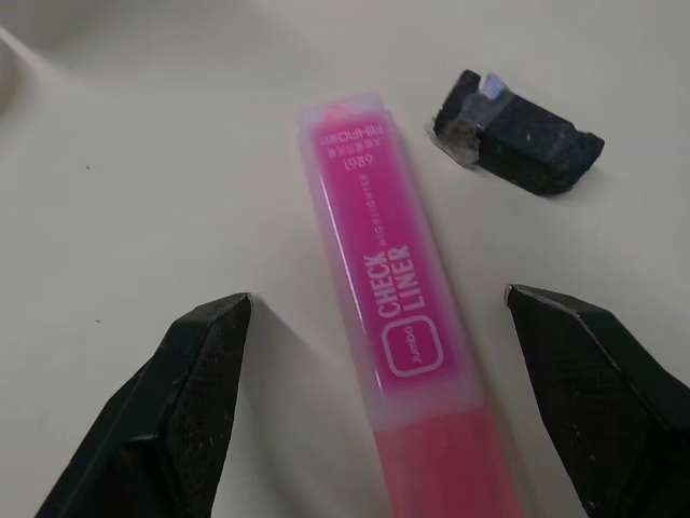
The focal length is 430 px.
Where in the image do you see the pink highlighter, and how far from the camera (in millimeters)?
[397, 334], 93 millimeters

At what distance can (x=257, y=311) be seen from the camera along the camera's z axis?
10.6 cm

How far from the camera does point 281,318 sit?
0.346 feet

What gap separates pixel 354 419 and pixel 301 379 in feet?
0.05

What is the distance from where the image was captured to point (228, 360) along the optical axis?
0.08m

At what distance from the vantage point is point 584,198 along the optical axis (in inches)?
4.66

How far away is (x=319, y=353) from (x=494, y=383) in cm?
4.2

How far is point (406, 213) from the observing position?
0.10m

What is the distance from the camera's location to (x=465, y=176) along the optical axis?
11.9 cm

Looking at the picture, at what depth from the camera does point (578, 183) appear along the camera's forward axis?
4.70 inches

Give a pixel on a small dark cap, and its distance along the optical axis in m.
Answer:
(516,136), 0.105 m

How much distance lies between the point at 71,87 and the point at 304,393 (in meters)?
0.11

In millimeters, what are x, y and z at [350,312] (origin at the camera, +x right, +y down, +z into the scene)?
(2, 12, 99)

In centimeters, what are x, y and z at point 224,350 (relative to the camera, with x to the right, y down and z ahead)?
(-2.2, 1.7, 8.1)

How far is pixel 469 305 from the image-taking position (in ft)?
0.35

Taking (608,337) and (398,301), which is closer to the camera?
(608,337)

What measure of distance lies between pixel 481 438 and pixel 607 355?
0.116ft
